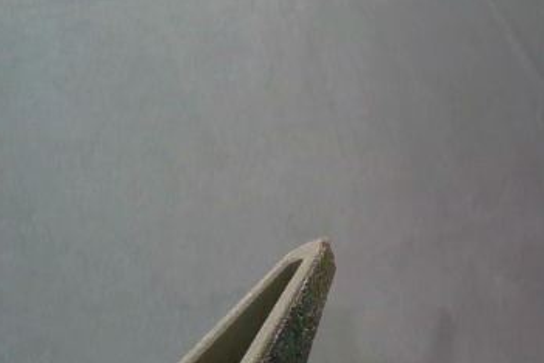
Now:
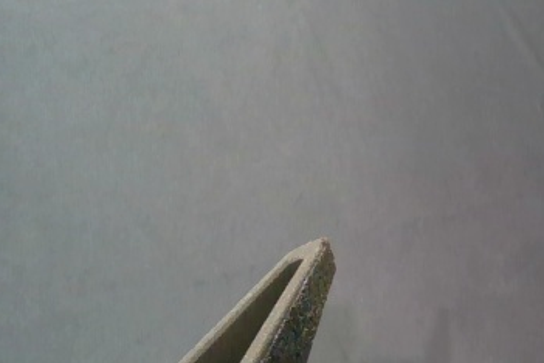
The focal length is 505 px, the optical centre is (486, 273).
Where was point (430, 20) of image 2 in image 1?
[426, 32]
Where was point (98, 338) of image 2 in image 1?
out of view
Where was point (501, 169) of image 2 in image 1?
[499, 185]
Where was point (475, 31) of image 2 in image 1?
[472, 43]
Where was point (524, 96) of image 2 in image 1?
[523, 110]
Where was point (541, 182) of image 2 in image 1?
[540, 198]
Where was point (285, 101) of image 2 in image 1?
[278, 115]
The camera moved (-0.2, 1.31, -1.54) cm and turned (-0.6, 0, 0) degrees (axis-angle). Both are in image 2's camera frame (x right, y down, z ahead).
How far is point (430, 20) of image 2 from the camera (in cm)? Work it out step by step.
Match in image 1: (426, 32)
Lens distortion: small
With the camera's turn undone = (426, 32) rotated by (0.6, 0, 0) degrees = (426, 25)
Shift in y = 25 - 20 = 5 px, too small to triangulate
Depth ≈ 60.8 cm
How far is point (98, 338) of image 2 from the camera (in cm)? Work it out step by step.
Match in image 1: out of view, so can't triangulate
Depth ≈ 36.8 cm
